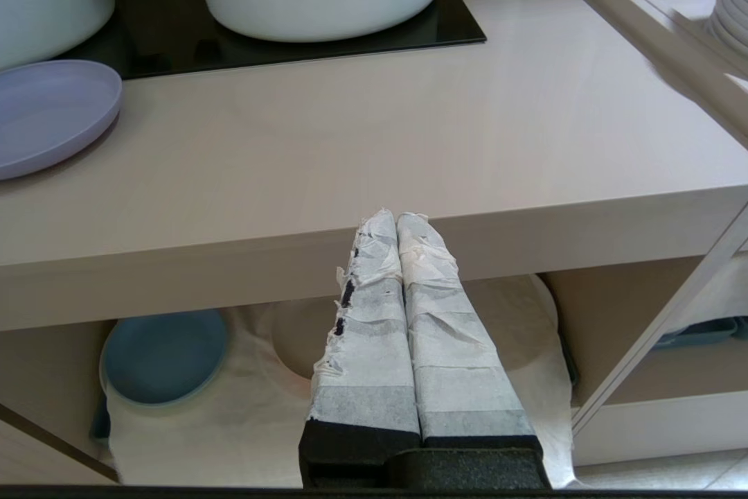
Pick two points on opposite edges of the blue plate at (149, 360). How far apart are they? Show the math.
Physical span ~ 19.7 cm
Edges: (101, 366), (224, 353)
Span in the image = sqrt((224 - 101)**2 + (366 - 353)**2) = 124 px
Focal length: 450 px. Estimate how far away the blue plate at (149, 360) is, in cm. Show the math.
Depth = focal length * physical span / span in the image = 450 * 19.7 / 124 = 71.5 cm
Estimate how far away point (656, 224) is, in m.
0.377
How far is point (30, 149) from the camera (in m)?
0.417
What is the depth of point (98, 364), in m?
0.740
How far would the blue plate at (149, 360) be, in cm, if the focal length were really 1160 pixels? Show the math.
Depth = focal length * physical span / span in the image = 1160 * 19.7 / 124 = 184.3 cm
